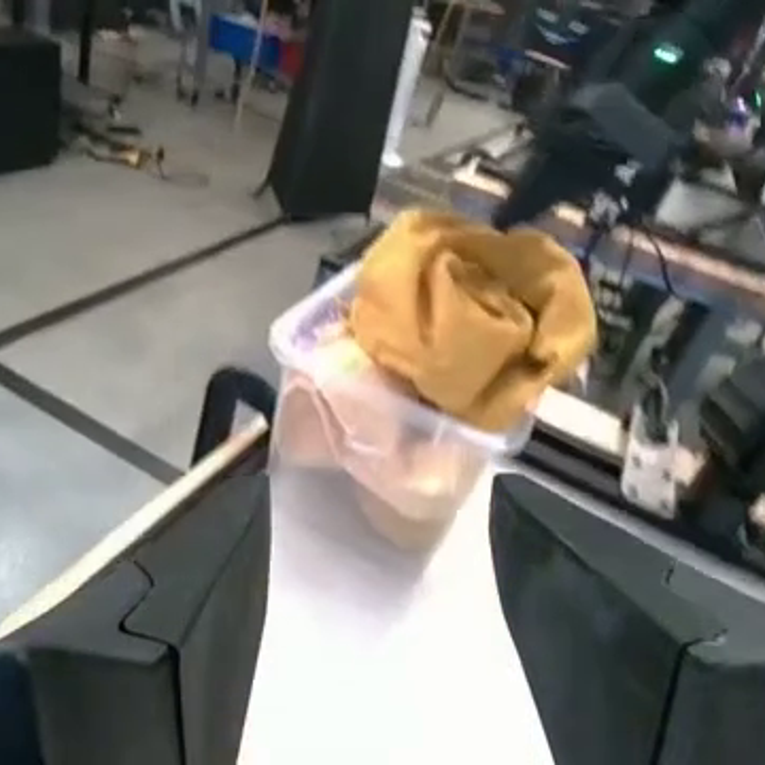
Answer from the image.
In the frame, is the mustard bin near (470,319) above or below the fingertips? above
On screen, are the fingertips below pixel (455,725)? nope
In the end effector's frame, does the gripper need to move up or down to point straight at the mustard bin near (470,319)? down
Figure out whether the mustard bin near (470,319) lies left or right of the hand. right
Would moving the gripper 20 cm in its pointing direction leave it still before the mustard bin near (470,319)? yep
